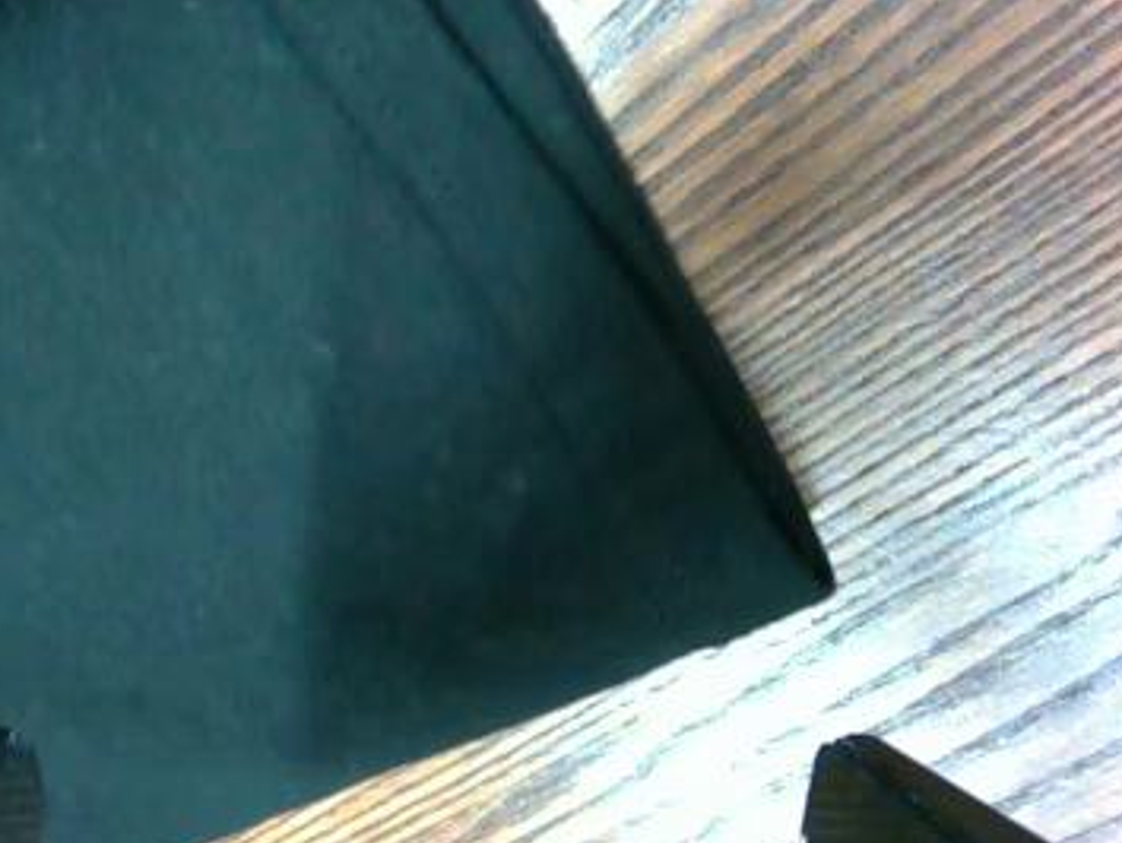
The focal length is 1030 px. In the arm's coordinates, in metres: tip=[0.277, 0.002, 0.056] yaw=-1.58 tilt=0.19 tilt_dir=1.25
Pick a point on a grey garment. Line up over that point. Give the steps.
Grey garment: pixel (74, 369)
Where the gripper would land: (504, 488)
Gap right in the image ≈ -0.069 m
Gap up in the image ≈ 0.013 m
Image right, in the arm's axes = (cos(yaw), sin(yaw)) = (cos(-1.58), sin(-1.58)) = (-0.009, -1.000)
Image up, in the arm's axes = (-sin(yaw), cos(yaw)) = (1.000, -0.009)
Move = gap right * image right + gap up * image up = -0.069 * (-0.009, -1.000) + 0.013 * (1.000, -0.009) = (0.014, 0.069) m
New position = tip + move = (0.277, 0.002) + (0.014, 0.069) = (0.291, 0.071) m
Distance to move = sqrt(0.014^2 + 0.069^2) = 0.070 m
Lined up already (within 0.02 m)? 0.070 >= 0.02, so no
